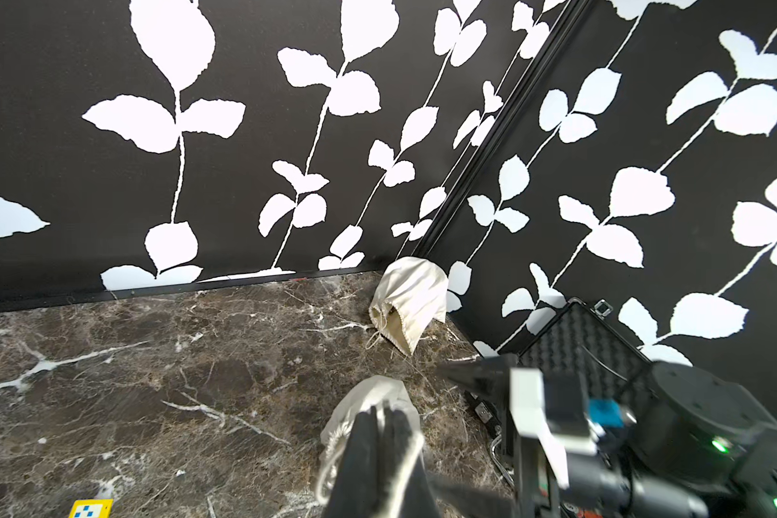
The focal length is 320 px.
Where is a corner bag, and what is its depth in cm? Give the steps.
Pixel: (408, 300)
Endpoints: (382, 276), (432, 320)
Apparent size = √((432 − 382)² + (320 − 276)²) = 67 px
Actual size ≈ 14.8 cm
Distance = focal length × actual size / apparent size = 320 × 14.8 / 67 = 70.7 cm
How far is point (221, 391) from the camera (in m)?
0.449
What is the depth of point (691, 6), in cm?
58.5
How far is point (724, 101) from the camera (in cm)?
55.9
